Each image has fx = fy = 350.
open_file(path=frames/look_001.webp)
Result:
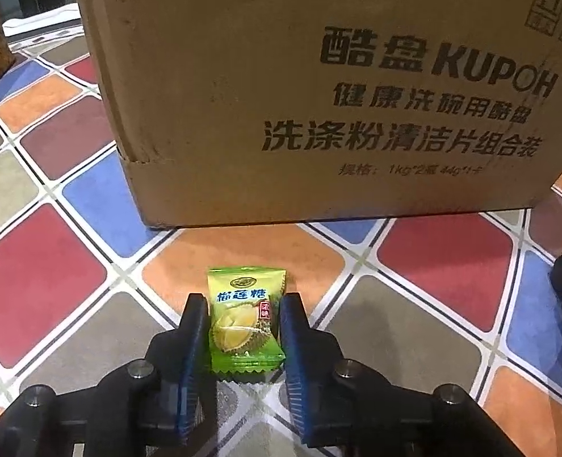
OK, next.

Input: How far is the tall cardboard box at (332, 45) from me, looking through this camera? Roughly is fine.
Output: Approximately 3 in
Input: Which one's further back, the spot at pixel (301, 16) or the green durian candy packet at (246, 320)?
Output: The green durian candy packet at (246, 320)
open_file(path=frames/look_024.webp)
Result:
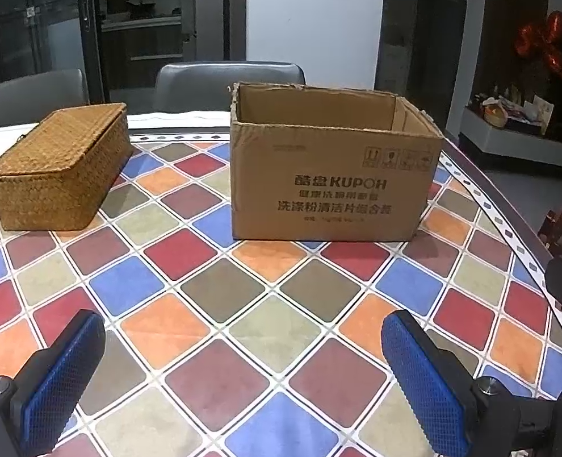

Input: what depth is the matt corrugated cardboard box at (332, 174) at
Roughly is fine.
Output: Approximately 14 in
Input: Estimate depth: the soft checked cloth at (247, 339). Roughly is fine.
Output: Approximately 12 in
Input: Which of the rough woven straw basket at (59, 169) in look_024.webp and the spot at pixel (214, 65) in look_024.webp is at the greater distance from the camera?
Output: The spot at pixel (214, 65) in look_024.webp
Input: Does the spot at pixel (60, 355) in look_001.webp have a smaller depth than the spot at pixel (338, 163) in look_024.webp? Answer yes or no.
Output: Yes
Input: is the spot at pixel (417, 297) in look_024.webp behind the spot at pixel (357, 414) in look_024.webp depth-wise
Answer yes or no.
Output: Yes
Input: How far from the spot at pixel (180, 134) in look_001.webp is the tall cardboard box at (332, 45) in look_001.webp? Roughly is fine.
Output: Approximately 2 in
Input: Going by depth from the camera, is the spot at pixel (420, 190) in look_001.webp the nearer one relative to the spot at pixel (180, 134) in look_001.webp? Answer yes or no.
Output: No
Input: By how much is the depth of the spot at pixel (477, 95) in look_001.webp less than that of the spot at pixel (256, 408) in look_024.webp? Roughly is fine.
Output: 6 in
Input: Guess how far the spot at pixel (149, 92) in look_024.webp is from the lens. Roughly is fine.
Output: Approximately 119 in
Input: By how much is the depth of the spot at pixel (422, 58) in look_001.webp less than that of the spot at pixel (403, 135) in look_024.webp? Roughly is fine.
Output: 10 in
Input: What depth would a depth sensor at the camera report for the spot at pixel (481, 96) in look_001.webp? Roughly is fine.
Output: Approximately 4 in
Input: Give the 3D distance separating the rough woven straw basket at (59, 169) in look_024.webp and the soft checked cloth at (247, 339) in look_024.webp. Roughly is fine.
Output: Approximately 11 in
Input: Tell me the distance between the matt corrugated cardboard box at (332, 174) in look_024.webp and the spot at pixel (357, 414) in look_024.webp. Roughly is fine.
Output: Approximately 9 in
